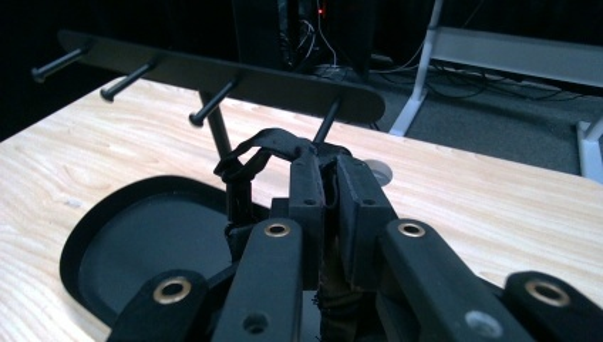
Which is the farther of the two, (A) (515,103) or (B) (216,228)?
(A) (515,103)

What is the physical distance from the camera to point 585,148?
4.152ft

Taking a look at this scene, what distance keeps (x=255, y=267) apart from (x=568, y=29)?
1.715 meters

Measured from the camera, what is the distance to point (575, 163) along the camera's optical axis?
1.258m

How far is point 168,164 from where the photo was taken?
41.9 cm

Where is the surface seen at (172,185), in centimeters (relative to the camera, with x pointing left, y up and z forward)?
(15.2, -1.8, 36.5)

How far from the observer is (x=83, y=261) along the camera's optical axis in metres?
0.313

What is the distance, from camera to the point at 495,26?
133.6 centimetres

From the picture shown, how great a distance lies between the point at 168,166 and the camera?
0.417 m

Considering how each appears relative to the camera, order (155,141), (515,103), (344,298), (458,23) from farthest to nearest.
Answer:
(515,103) → (458,23) → (155,141) → (344,298)

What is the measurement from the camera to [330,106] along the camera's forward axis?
169 millimetres

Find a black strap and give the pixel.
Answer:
(260, 153)

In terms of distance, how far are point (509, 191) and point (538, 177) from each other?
0.047m

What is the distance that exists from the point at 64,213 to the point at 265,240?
40.6 centimetres

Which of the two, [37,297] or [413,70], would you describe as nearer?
[37,297]

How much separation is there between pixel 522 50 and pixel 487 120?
326 millimetres

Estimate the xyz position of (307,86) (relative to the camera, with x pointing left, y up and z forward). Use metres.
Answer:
(-0.004, 0.047, 0.172)

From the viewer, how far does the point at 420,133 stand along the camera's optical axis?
1.444 metres
